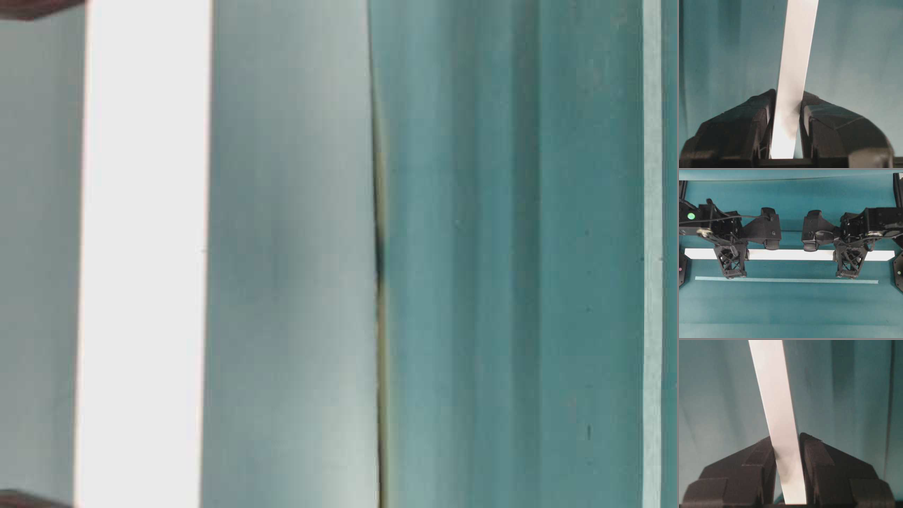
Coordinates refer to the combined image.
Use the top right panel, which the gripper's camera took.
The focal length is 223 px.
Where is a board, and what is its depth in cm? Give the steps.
Position in the image: (796, 70)
Edges: (779, 77), (805, 80)
Size in the image = √((805 − 779)² + (80 − 77)²) = 26 px
Real size ≈ 1.4 cm
Distance = focal length × real size ÷ size in the image = 223 × 1.4 ÷ 26 = 12.0 cm
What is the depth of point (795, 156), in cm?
44.5
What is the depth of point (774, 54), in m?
0.364
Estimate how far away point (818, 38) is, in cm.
35.6
